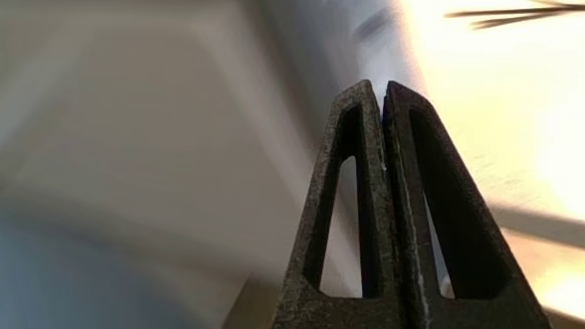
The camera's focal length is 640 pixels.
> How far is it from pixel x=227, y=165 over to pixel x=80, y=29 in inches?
~4.6 inches
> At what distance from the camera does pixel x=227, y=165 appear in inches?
Around 15.9 inches.
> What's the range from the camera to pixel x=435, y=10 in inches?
27.0 inches, roughly.
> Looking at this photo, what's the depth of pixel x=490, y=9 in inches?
Roughly 25.9 inches from the viewpoint.
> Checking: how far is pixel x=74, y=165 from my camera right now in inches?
Estimated at 20.4 inches.
